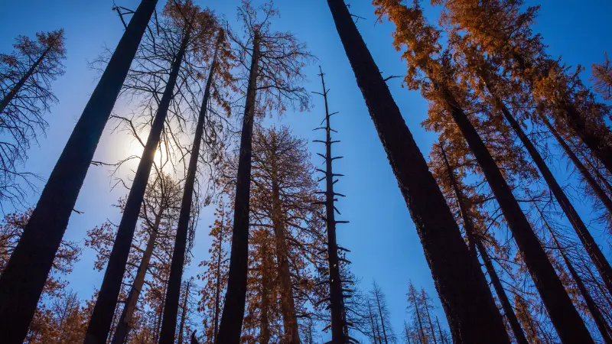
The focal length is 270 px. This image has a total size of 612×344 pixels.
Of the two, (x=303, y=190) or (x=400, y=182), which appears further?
(x=303, y=190)

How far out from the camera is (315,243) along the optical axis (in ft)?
34.1

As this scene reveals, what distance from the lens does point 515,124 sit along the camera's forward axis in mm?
9570

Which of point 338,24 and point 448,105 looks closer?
point 338,24

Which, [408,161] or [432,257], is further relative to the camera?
[408,161]

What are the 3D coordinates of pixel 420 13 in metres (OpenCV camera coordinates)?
(4.17, -5.79, 9.80)

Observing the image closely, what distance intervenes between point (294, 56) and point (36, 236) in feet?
24.9

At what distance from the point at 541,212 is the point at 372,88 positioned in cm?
975

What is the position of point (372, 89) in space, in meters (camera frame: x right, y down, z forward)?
(0.94, -1.15, 3.77)

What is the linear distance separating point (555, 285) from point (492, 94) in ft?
20.5

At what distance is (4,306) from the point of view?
7.47 ft

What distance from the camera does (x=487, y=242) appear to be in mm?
11812

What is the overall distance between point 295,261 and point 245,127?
224 inches

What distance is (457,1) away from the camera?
988cm

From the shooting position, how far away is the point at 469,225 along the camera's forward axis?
10.5m

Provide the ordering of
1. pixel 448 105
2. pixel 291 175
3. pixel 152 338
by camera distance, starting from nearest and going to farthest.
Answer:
1. pixel 448 105
2. pixel 291 175
3. pixel 152 338

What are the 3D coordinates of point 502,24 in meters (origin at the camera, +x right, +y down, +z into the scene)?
(7.29, -5.45, 9.95)

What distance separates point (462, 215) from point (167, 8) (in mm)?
13099

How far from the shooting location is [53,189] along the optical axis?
285 cm

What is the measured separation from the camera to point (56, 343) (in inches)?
553

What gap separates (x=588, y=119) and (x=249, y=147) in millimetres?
10528

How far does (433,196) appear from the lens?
2.72 meters

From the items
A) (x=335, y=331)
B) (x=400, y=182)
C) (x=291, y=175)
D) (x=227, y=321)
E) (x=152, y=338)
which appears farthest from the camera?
(x=152, y=338)
